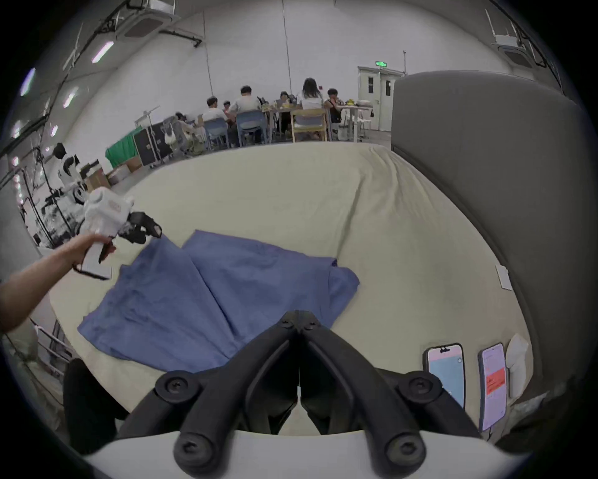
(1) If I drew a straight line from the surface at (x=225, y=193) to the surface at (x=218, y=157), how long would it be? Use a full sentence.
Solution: Measured in 3D, the distance from the surface at (x=225, y=193) to the surface at (x=218, y=157) is 70.5cm.
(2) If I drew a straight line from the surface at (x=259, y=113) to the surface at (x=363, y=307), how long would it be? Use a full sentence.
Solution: Measured in 3D, the distance from the surface at (x=259, y=113) to the surface at (x=363, y=307) is 317.5cm.
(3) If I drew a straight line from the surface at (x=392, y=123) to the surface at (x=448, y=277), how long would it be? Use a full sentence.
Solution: Measured in 3D, the distance from the surface at (x=392, y=123) to the surface at (x=448, y=277) is 109.5cm.
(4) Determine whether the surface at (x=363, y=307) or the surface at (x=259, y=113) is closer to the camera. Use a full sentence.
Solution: Depth-wise, of the surface at (x=363, y=307) and the surface at (x=259, y=113), the nearer is the surface at (x=363, y=307).
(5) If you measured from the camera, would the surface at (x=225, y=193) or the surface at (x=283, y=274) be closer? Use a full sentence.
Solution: Of the surface at (x=283, y=274) and the surface at (x=225, y=193), the one nearer the lens is the surface at (x=283, y=274).
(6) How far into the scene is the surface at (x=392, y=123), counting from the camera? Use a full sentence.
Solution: The photo places the surface at (x=392, y=123) at a depth of 90.2cm.
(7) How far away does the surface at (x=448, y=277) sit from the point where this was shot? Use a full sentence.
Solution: The distance from the camera to the surface at (x=448, y=277) is 28.0cm.
